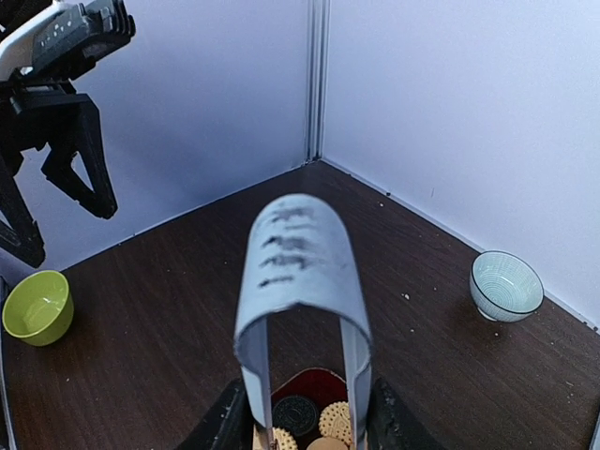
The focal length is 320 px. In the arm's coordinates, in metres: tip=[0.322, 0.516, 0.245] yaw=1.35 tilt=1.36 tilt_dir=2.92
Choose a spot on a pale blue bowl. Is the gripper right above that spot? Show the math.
Pale blue bowl: pixel (507, 290)
Where the gripper would land: (310, 393)
Error right in the image ≈ 0.289 m
Error up in the image ≈ 0.211 m
Image right, in the arm's axes = (cos(yaw), sin(yaw)) = (cos(1.35), sin(1.35)) = (0.219, 0.976)
Image up, in the arm's axes = (-sin(yaw), cos(yaw)) = (-0.976, 0.219)
Move = error right × image right + error up × image up = 0.289 × (0.219, 0.976) + 0.211 × (-0.976, 0.219) = (-0.143, 0.328) m
Goal = tip + move = (0.322, 0.516) + (-0.143, 0.328) = (0.179, 0.844) m
Distance to move = √((-0.143)² + 0.328²) = 0.358 m
Lined up (within 0.02 m)? 0.358 ≥ 0.02, so no
